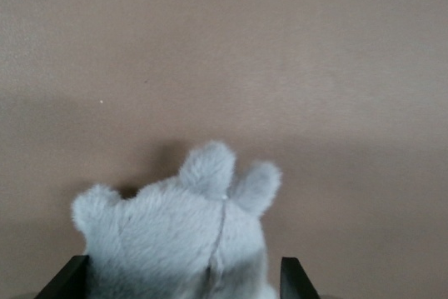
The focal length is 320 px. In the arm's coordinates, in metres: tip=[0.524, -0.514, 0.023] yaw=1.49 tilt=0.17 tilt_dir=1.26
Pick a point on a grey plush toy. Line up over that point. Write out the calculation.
Grey plush toy: at (177, 270)
Spot straight below the gripper: (185, 275)
Gap right in the picture ≈ -0.007 m
Gap up in the picture ≈ 0.019 m
Picture right, in the arm's axes = (cos(yaw), sin(yaw)) = (cos(1.49), sin(1.49)) = (0.081, 0.997)
Picture up, in the arm's axes = (-sin(yaw), cos(yaw)) = (-0.997, 0.081)
Move = gap right × picture right + gap up × picture up = -0.007 × (0.081, 0.997) + 0.019 × (-0.997, 0.081) = (-0.020, -0.005) m
Target = tip + move = (0.524, -0.514) + (-0.020, -0.005) = (0.504, -0.519) m
Length of the move = √((-0.020)² + (-0.005)²) = 0.021 m
Already lined up (within 0.02 m)? 0.021 ≥ 0.02, so no
